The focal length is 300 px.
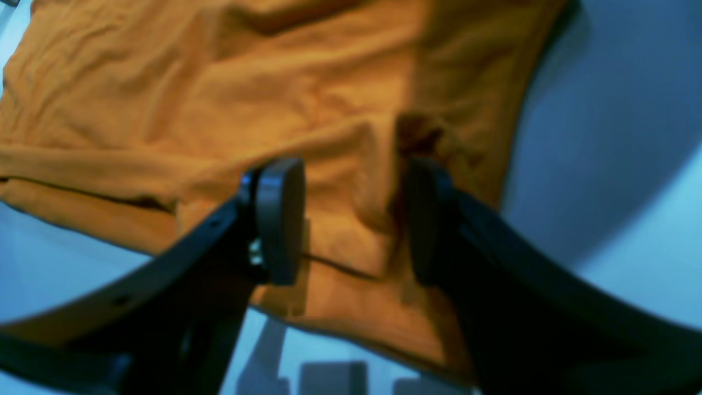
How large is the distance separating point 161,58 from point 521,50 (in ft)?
0.85

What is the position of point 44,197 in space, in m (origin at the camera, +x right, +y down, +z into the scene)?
(-0.280, -0.001, 0.269)

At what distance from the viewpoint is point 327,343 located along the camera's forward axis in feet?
0.53

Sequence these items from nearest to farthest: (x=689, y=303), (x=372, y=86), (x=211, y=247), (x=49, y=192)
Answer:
(x=211, y=247) < (x=689, y=303) < (x=372, y=86) < (x=49, y=192)

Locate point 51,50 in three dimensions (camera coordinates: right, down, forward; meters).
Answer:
(-0.317, -0.156, 0.311)

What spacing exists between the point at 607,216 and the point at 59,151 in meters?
0.39

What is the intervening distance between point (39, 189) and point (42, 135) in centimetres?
5.8

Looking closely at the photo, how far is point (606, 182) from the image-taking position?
0.13m

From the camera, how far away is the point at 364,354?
156 millimetres

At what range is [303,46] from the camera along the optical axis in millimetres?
197

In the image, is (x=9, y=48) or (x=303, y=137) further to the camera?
(x=9, y=48)

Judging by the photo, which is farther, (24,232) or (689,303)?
(24,232)

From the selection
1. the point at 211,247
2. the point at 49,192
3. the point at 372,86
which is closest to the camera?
the point at 211,247

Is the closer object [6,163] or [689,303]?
[689,303]

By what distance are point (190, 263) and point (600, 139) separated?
0.17 metres

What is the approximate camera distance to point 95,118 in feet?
0.87

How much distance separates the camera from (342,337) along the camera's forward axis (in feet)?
0.52

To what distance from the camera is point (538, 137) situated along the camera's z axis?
14.2cm

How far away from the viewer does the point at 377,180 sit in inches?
5.57

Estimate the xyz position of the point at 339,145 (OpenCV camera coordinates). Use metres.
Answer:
(-0.006, -0.027, 0.155)

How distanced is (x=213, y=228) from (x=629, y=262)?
159mm

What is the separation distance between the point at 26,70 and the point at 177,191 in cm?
30.8

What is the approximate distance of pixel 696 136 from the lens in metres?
0.12
